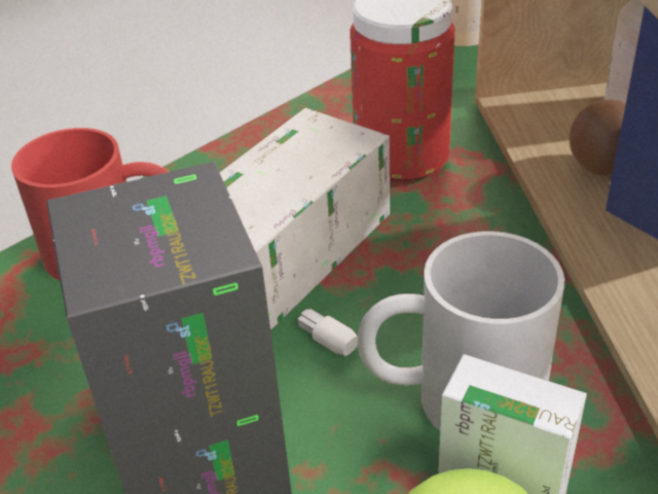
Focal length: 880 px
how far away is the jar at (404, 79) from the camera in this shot 24.9 inches.
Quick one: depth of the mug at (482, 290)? 20.2 inches.
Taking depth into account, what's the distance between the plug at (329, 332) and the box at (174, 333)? 8.8 inches.
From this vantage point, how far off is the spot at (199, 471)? 15.5 inches.
